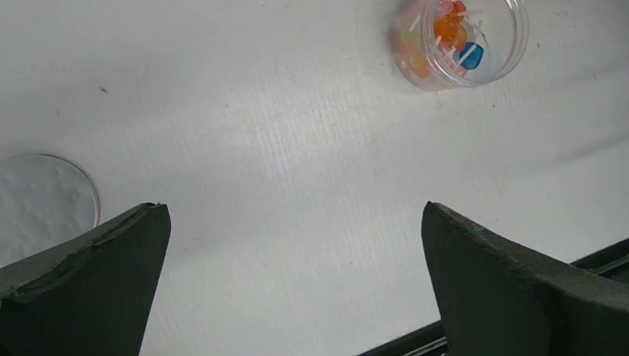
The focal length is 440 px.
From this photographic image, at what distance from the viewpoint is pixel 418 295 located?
40.4cm

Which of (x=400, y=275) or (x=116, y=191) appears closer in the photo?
(x=116, y=191)

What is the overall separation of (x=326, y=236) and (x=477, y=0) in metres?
0.229

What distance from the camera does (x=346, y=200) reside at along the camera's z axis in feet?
1.228

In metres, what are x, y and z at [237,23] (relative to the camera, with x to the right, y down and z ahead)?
(-0.060, -0.119, 0.334)

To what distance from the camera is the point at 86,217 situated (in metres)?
0.315

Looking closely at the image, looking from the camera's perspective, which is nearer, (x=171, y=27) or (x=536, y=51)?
(x=171, y=27)

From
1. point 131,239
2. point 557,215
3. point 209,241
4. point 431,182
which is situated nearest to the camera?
point 131,239

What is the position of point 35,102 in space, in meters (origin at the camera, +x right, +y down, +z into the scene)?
(-0.199, -0.054, 0.303)

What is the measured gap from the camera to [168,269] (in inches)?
13.47

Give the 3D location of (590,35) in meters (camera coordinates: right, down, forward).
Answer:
(0.262, -0.136, 0.420)

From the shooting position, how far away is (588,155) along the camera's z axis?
0.435m

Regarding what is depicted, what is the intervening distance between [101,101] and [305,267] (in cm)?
20.6

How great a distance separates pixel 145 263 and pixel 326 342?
288 mm

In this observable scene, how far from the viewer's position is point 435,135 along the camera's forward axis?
389 mm

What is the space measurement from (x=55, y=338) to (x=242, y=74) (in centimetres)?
28.1

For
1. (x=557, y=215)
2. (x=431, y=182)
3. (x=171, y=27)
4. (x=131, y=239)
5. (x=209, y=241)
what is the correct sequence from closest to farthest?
(x=131, y=239)
(x=171, y=27)
(x=209, y=241)
(x=431, y=182)
(x=557, y=215)

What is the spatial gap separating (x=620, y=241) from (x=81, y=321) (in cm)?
51.3

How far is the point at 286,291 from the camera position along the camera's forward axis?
37.0 cm

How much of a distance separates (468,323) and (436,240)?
0.097 feet

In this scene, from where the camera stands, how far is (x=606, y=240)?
453mm

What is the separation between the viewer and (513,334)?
8.8 centimetres

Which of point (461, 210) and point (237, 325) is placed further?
point (461, 210)
